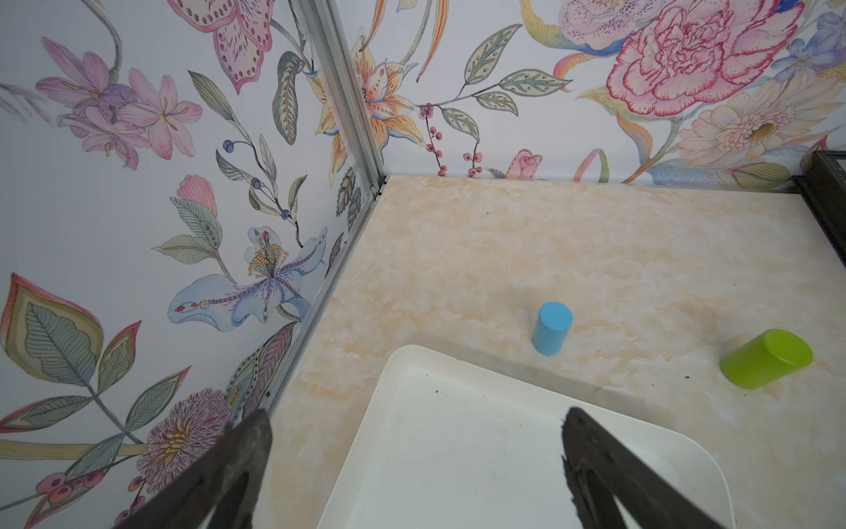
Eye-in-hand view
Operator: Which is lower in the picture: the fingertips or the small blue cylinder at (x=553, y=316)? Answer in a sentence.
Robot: In the picture, the fingertips appear lower than the small blue cylinder at (x=553, y=316).
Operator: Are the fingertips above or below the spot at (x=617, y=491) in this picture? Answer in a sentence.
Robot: In the picture, the fingertips are above the spot at (x=617, y=491).
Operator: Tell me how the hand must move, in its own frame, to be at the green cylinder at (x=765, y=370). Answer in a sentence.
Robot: It's 11.3 inches right, 4.0 inches down and 4.6 inches forward in the gripper's frame.
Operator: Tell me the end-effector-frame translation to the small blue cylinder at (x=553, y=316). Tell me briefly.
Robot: Go 5.1 inches right, 3.4 inches down and 6.5 inches forward.
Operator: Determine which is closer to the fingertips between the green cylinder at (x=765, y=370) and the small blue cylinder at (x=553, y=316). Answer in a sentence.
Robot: If you compare the green cylinder at (x=765, y=370) and the small blue cylinder at (x=553, y=316), the one nearest the gripper jaws is the small blue cylinder.
